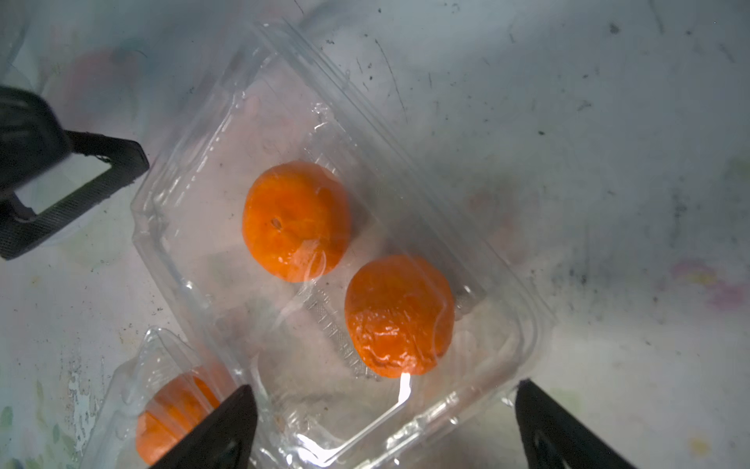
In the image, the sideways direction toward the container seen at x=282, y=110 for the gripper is left.
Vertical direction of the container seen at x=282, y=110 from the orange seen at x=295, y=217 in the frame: up
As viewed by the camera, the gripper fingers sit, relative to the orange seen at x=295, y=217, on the right.
